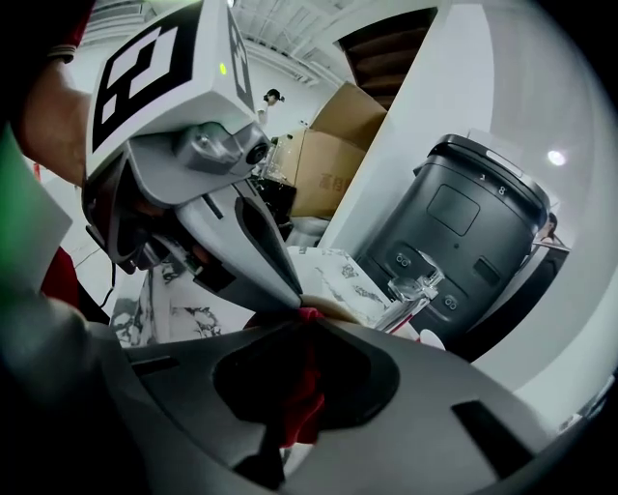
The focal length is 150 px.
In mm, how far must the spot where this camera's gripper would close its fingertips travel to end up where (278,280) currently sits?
32

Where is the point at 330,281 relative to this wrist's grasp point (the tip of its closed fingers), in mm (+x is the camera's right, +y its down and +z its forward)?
(55, 31, 237)

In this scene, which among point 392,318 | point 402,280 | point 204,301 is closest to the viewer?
point 402,280

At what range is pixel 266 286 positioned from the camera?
97 millimetres

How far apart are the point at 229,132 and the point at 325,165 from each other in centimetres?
74.1

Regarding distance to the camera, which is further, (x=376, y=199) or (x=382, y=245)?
(x=376, y=199)

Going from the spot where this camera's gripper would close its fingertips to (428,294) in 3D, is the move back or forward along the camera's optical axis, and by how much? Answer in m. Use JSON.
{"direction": "forward", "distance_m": 0.067}

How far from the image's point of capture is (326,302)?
0.362 feet

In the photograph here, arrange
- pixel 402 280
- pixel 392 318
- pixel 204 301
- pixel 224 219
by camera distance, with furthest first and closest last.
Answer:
pixel 204 301 > pixel 392 318 > pixel 402 280 > pixel 224 219

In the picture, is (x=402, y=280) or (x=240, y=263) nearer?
(x=240, y=263)

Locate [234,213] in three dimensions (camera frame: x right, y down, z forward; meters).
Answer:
(-0.054, -0.024, 0.094)

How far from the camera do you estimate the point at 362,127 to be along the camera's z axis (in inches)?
23.46

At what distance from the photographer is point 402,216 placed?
0.513m

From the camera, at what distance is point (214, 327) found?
25.0cm

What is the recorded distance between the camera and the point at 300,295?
127mm

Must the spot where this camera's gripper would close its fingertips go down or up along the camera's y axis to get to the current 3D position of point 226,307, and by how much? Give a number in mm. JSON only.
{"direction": "down", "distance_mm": 87}

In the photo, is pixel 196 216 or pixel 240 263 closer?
pixel 196 216

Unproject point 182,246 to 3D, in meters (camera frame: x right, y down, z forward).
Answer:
(-0.084, -0.001, 0.077)

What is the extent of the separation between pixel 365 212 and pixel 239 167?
721 millimetres

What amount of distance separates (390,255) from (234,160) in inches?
22.91

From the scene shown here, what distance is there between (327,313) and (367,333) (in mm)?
50

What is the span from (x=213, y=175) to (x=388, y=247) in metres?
0.596

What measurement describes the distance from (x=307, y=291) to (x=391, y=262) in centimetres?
35.8

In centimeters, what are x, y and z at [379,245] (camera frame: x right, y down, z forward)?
(29.3, -0.8, 58.3)

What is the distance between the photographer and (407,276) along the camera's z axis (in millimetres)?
476

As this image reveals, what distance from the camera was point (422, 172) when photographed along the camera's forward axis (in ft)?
1.503

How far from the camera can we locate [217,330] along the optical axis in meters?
0.249
